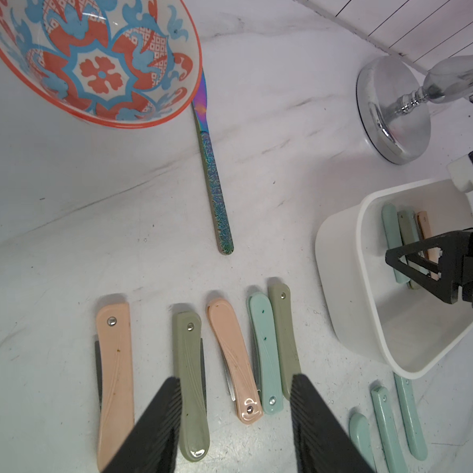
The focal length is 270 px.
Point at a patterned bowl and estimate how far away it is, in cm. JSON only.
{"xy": [107, 53], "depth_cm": 20.4}
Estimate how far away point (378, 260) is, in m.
0.343
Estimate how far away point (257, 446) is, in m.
0.228
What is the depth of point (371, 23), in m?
0.430
